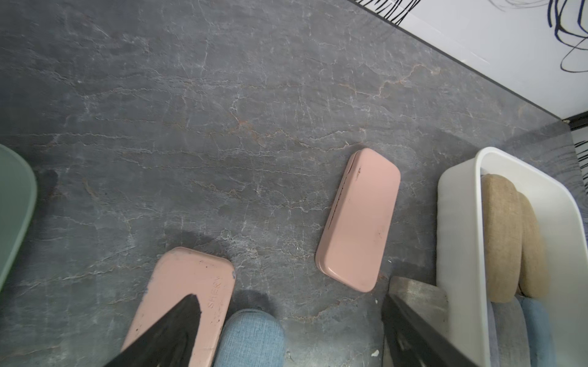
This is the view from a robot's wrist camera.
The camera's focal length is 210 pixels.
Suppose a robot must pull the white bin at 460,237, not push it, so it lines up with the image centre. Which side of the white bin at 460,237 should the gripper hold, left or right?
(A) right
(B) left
B
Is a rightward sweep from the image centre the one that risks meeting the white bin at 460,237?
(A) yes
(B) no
A
